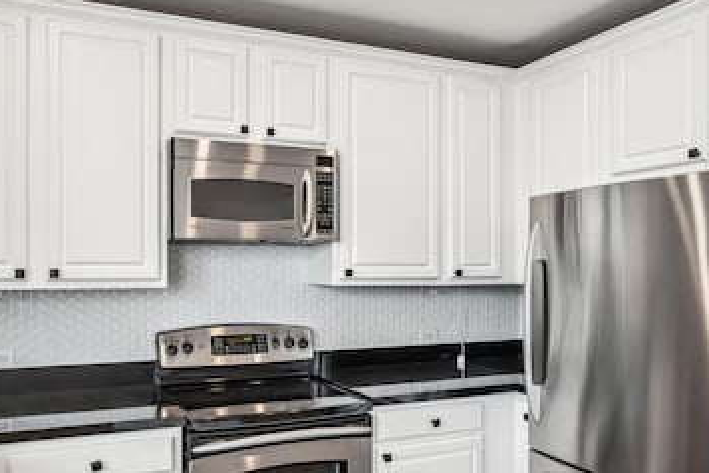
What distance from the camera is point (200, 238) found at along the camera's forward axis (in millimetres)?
2451

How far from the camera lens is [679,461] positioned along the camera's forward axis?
76.9 inches

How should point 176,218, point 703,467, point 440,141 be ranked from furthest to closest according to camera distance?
point 440,141, point 176,218, point 703,467

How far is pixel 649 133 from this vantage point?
2645mm

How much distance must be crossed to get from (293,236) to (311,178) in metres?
0.26

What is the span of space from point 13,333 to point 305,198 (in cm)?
131

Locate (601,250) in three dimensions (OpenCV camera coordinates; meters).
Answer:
(0.80, 0.05, 2.22)

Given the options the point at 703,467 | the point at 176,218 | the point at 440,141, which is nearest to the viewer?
the point at 703,467

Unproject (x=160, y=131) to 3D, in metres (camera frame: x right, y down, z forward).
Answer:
(-0.77, -0.41, 2.42)

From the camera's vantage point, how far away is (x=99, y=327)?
2.54 metres

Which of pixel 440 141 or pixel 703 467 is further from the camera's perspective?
pixel 440 141

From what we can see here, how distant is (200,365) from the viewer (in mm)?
2658

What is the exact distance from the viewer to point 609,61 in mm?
2808

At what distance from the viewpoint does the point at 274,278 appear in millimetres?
2942

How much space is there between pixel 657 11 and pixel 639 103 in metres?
0.37

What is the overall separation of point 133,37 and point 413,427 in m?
1.91

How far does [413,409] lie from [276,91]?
144cm

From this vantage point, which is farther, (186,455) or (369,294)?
(369,294)

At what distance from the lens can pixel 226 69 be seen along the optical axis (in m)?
2.56

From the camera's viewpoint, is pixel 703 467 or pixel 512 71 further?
pixel 512 71

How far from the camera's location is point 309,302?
119 inches

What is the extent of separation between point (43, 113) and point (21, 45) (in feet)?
0.83

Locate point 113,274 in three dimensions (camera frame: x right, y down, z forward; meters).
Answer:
(-0.92, 0.15, 2.31)
